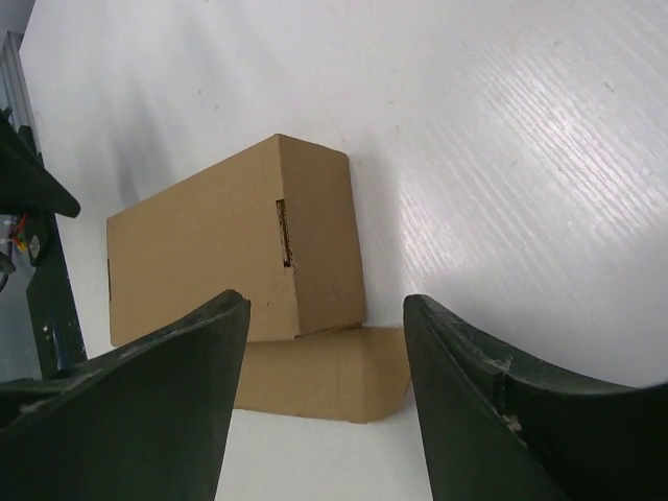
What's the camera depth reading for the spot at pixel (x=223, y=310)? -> 118 millimetres.
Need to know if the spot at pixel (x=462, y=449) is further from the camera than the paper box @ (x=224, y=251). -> No.
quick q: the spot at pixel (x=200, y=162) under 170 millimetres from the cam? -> No.
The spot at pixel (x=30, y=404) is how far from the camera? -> 44 millimetres.
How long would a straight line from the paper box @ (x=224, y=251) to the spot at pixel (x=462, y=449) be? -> 154 millimetres.
